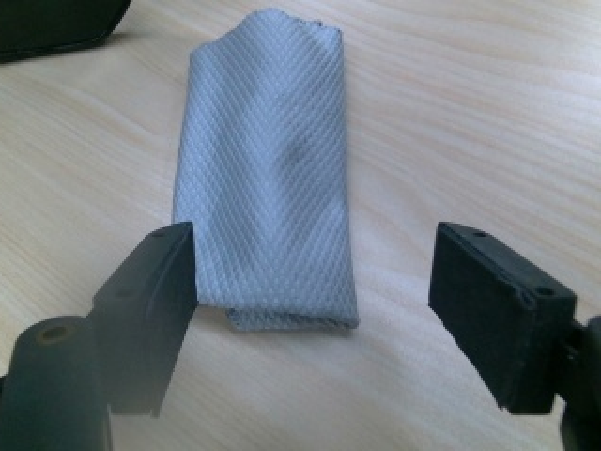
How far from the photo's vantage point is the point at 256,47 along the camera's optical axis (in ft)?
0.546

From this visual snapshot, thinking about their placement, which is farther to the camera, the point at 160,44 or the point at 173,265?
the point at 160,44

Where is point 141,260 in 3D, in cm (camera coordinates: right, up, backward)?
(-3.1, -0.7, -7.9)

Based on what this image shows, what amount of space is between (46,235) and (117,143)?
49 millimetres

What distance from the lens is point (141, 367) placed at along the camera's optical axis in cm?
6.6

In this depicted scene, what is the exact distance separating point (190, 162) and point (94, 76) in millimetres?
80

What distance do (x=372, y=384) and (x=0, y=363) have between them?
0.130 m

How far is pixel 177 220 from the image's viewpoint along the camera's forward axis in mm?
154

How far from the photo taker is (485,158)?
6.76 inches

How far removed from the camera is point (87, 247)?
0.157 meters

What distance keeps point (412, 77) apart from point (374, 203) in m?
0.069

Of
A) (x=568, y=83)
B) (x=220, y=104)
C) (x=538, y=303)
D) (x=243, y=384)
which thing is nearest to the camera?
(x=538, y=303)

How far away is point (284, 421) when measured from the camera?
0.431 feet

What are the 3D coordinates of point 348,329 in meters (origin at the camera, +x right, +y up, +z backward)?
(0.017, -0.036, -0.143)

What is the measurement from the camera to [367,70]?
0.632ft

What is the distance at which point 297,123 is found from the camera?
0.519ft

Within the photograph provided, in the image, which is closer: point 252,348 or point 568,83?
point 252,348
